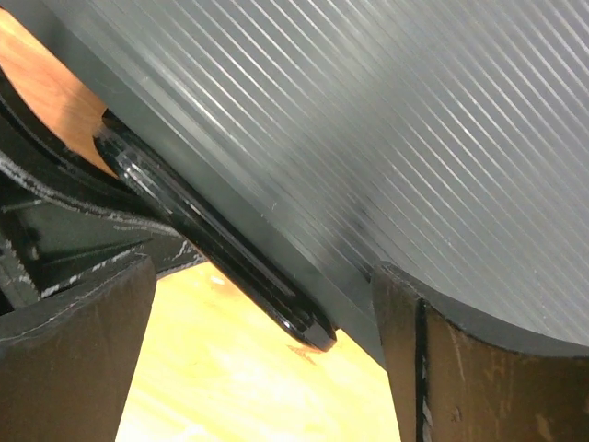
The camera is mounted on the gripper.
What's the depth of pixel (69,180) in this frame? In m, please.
0.141 meters

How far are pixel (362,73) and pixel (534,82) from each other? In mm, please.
67 millimeters

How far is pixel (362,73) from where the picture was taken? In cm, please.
14.5 centimeters

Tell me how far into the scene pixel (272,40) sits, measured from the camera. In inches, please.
5.4 inches

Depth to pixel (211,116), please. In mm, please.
138 millimeters

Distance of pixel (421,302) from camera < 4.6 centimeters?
no

